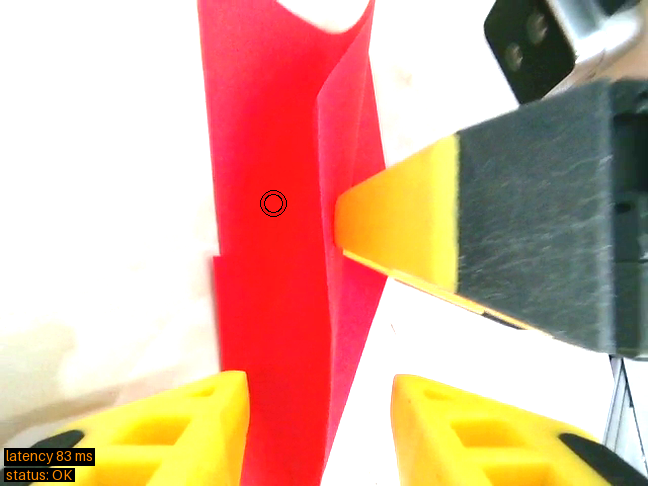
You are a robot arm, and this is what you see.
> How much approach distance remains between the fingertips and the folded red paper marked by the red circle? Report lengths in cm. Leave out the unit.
4.1
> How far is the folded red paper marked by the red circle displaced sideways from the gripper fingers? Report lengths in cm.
left by 1.4
